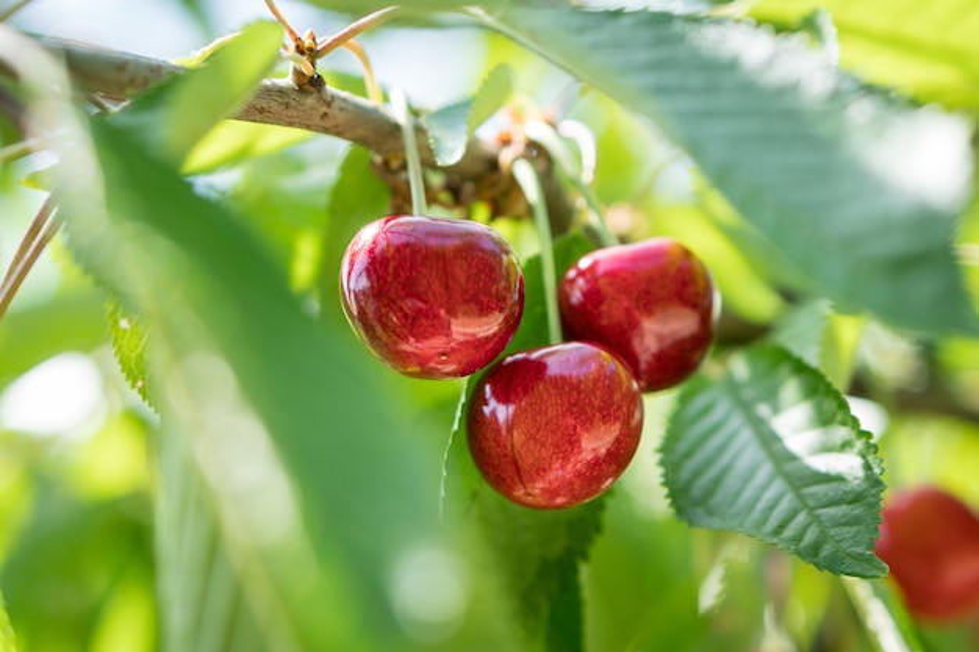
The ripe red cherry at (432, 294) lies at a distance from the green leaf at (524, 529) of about 4.7 centimetres.
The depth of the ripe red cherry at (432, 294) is 21.1 centimetres.
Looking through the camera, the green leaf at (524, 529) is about 24.1 centimetres away.
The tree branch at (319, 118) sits 22.6 centimetres from the camera.
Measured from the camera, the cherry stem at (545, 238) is 24.3 centimetres away.
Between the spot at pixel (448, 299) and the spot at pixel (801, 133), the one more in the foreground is the spot at pixel (801, 133).
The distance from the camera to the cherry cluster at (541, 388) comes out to 21.9 centimetres.
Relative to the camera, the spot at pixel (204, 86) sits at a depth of 18.4 centimetres.
